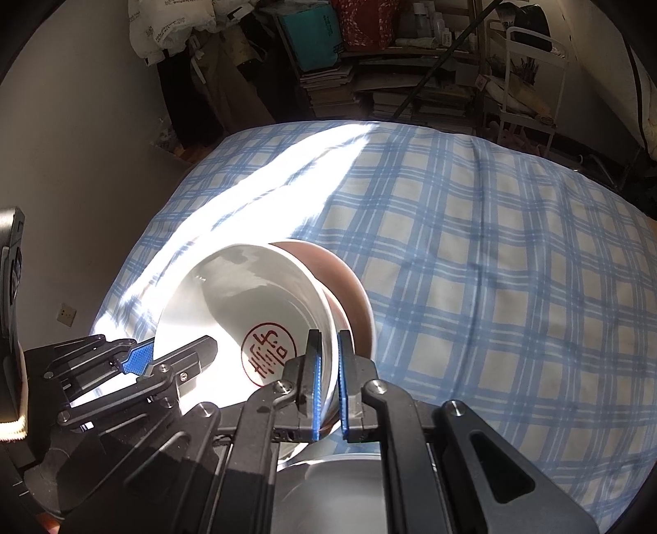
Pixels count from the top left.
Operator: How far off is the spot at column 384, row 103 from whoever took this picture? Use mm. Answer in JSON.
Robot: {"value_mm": 774}
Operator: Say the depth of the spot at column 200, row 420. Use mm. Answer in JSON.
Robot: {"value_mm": 59}
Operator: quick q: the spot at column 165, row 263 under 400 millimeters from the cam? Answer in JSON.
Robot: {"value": true}
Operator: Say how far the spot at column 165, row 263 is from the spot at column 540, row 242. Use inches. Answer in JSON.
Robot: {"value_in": 17}
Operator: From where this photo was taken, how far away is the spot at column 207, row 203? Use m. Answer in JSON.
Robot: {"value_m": 0.32}
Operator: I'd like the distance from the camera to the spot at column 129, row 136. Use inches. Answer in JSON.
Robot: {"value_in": 28}
